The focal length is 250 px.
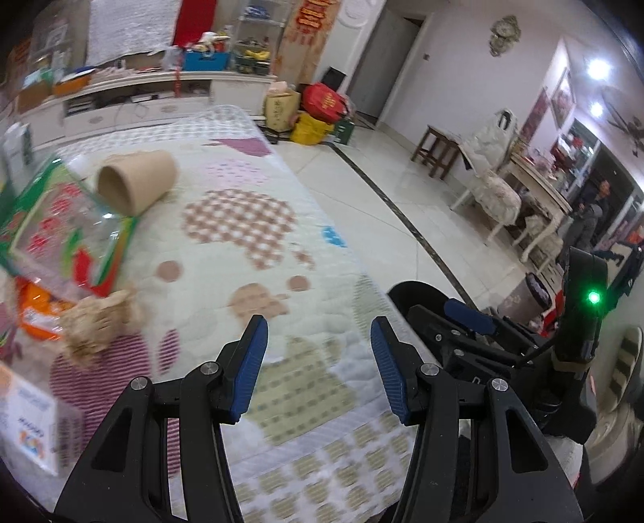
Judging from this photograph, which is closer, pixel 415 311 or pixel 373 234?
pixel 415 311

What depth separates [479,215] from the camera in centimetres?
216.1

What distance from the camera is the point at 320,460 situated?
138 mm

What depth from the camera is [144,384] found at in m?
0.062

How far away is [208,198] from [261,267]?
124mm

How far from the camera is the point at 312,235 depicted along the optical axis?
0.297 meters

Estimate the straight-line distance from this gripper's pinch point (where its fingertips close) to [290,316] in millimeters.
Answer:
89

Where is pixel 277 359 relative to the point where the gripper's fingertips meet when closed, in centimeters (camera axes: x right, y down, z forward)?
(-3.2, 4.1, 5.3)

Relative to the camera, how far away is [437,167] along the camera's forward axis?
2.310m

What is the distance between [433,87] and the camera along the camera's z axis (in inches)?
87.81

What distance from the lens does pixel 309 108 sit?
157.7cm

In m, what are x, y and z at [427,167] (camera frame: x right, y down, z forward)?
(1.284, -1.129, 2.578)

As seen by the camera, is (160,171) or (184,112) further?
(184,112)

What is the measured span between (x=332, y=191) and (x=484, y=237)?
143.4 centimetres

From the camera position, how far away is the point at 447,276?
124.0 centimetres

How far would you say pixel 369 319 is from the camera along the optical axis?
240 mm

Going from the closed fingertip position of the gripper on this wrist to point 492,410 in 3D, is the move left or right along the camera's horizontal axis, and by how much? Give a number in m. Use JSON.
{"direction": "right", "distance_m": 0.054}

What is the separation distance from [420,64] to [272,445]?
370.1cm

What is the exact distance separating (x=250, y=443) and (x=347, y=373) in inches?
3.88

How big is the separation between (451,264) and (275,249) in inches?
53.59

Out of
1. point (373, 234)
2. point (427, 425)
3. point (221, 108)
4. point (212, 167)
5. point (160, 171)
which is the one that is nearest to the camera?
point (427, 425)

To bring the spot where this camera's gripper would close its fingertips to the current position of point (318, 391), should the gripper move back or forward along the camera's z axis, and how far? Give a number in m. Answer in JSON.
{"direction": "forward", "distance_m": 0.045}

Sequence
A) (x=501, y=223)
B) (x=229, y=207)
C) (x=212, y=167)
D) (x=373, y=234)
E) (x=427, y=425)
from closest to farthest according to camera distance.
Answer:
(x=427, y=425), (x=229, y=207), (x=212, y=167), (x=373, y=234), (x=501, y=223)

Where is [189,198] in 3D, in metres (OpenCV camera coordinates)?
(-0.160, -0.081, 0.271)

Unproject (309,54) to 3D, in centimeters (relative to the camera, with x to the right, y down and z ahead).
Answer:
(-7.5, -174.8, 152.8)

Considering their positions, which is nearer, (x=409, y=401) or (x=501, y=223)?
(x=409, y=401)

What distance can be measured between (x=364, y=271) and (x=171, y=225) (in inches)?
8.83
